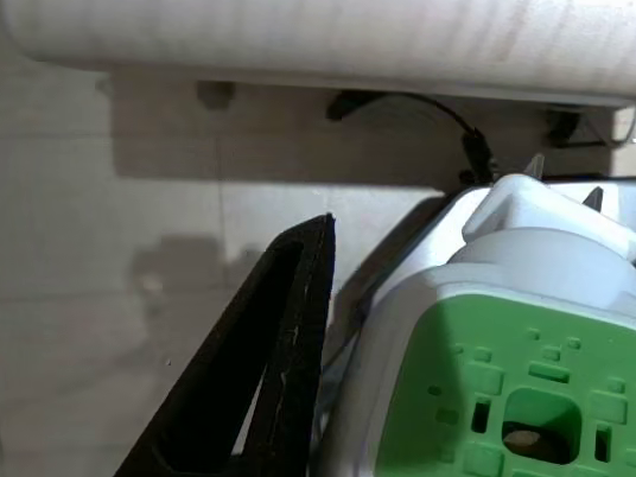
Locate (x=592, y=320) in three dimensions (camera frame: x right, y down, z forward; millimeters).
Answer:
(32, 10, 86)

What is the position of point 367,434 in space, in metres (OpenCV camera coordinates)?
(0.005, 0.020, 0.079)

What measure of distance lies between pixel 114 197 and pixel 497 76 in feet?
2.659

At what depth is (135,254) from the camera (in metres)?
1.052

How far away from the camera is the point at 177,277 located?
41.44 inches

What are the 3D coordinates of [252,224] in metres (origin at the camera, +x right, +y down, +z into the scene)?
(-0.080, -0.017, 1.046)

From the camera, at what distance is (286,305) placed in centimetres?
10.3

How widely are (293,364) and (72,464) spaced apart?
3.404ft

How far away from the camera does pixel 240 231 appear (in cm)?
104.7

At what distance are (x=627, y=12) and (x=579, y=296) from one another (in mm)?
246

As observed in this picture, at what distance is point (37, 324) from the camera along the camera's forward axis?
1054 mm

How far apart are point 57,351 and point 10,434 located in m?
0.120

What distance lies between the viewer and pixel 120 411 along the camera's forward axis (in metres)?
1.051

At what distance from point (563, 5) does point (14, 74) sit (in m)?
0.889

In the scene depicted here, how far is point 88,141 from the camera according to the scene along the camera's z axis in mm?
1044

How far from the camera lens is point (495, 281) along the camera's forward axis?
9.1 centimetres

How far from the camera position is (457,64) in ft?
0.997
